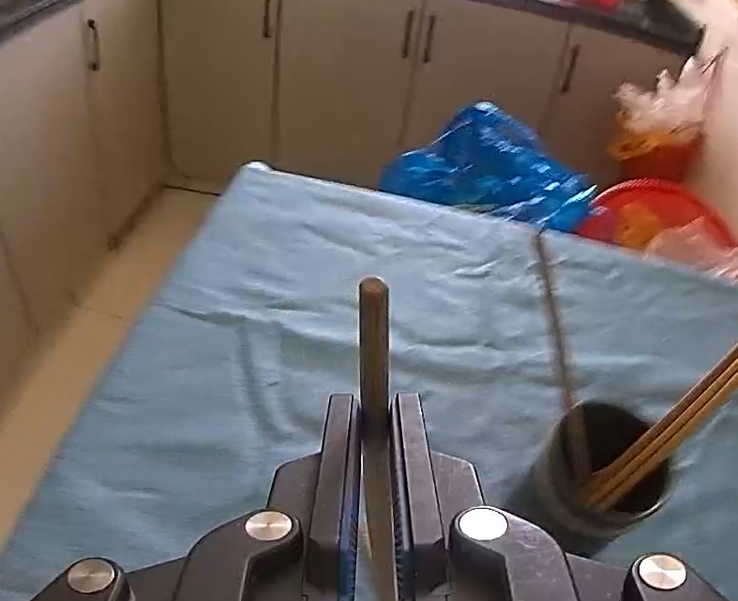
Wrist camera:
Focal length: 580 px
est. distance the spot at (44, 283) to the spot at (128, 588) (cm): 136
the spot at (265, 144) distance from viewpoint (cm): 163
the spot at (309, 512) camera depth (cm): 9
